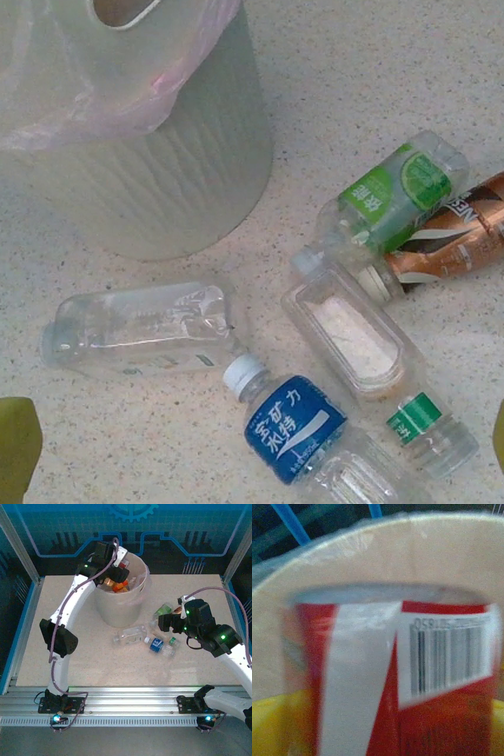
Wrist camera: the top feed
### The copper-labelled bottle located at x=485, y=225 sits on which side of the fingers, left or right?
The copper-labelled bottle located at x=485, y=225? right.

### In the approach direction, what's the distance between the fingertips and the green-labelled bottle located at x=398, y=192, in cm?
Around 27.7 centimeters forward.

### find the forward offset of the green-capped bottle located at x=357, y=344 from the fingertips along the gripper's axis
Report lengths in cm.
19.0 centimeters from the fingertips.

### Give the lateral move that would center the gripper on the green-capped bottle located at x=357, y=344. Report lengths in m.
Estimate: 0.066 meters to the right.

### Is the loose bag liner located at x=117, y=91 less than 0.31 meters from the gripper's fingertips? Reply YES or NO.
YES.

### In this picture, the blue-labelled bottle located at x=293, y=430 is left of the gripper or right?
Hmm, right.

